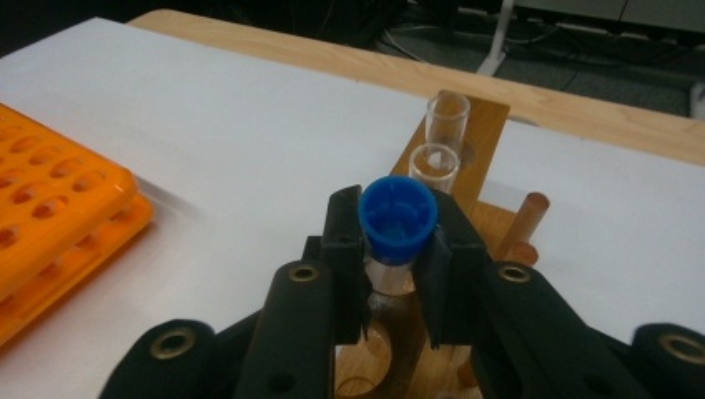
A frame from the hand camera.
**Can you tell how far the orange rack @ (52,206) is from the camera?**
7.7 in.

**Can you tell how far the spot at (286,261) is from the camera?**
8.6 in.

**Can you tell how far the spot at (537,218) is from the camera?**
5.9 in.

